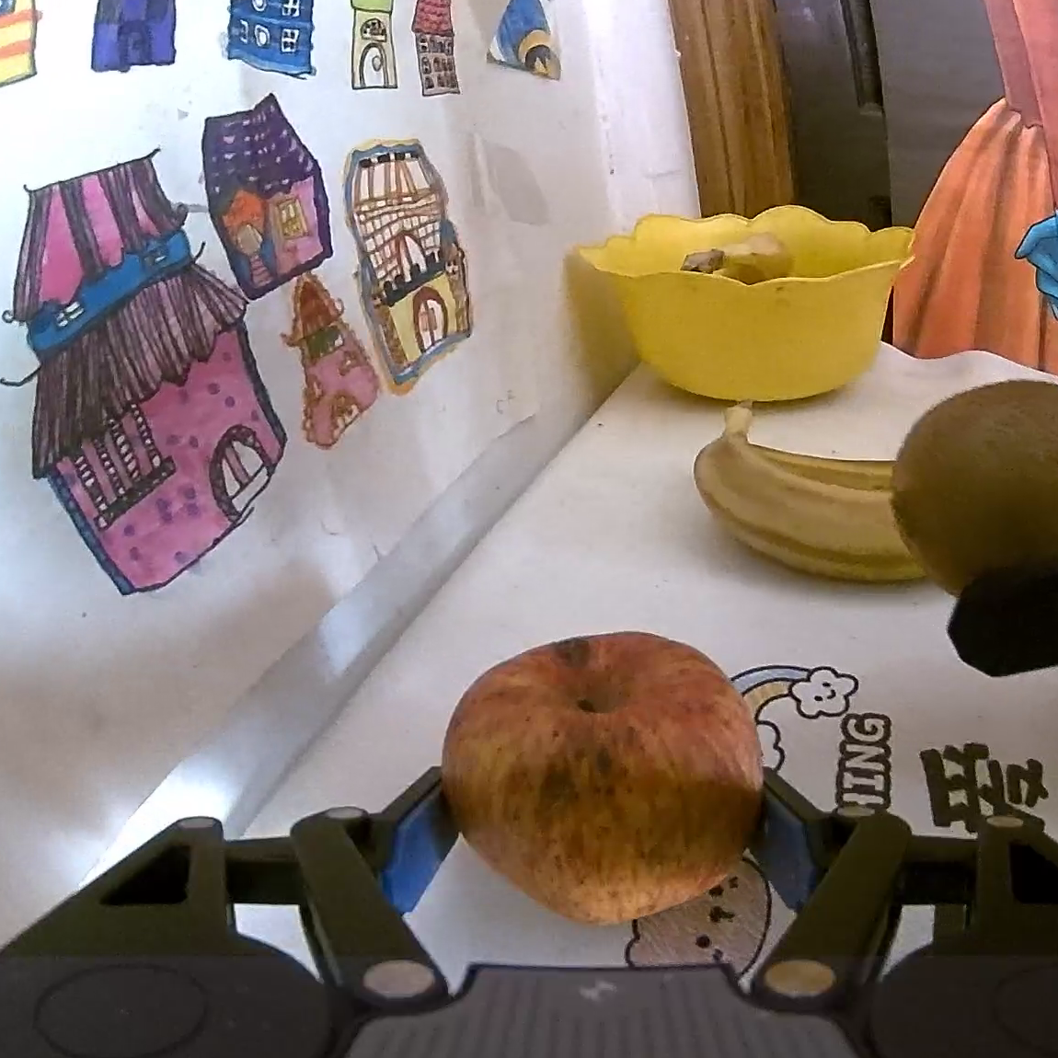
> Trimming the picture strip by strip from its bottom, does the apple at (603, 772) survive longer than the kiwi at (1011, 473)?
Options: no | yes
no
> If this picture were rotated 180 degrees, would the apple at (603, 772) end up to the right or left of the kiwi at (1011, 473)?
Options: left | right
right
> Mirror this picture across its vertical midline: is the kiwi at (1011, 473) now left or right of centre?
Options: right | left
left
> Once the picture is rotated 180 degrees, which would have the smaller top-origin y pixel value, the apple at (603, 772) or the kiwi at (1011, 473)?
Options: the kiwi | the apple
the apple
> Turned upside down by a half turn, would the image show the yellow bowl at (797, 336) in its left half?
Options: yes | no
yes
